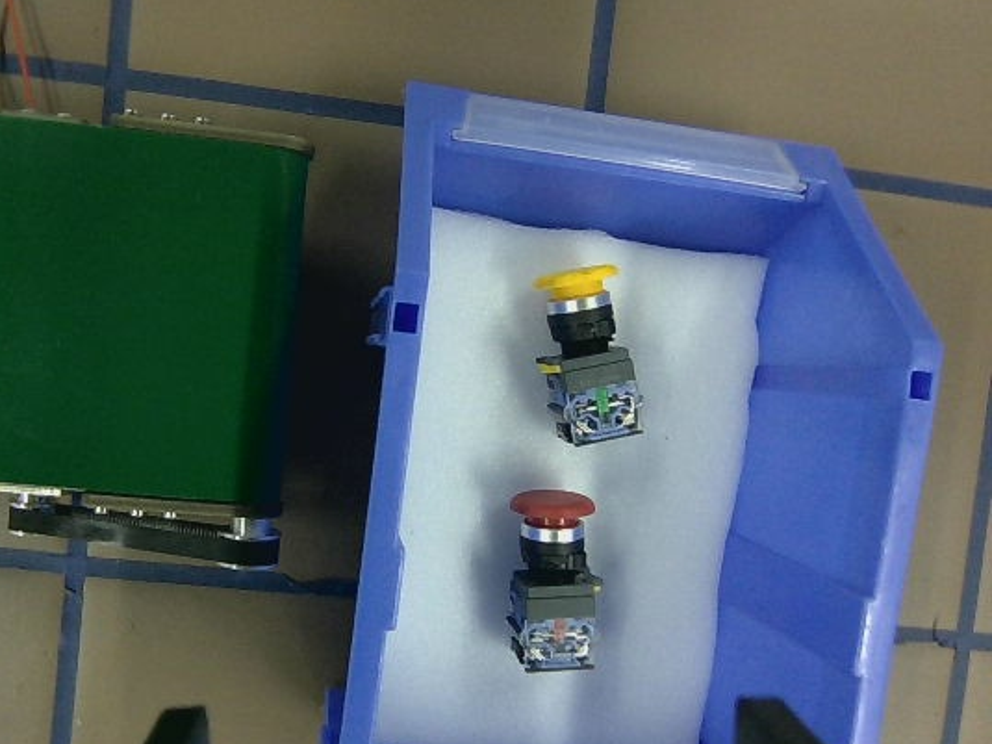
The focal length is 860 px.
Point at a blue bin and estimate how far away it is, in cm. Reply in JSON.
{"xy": [840, 401], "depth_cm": 35.7}
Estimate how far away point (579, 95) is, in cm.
43.7
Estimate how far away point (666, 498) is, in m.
0.42
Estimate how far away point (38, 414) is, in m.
0.36
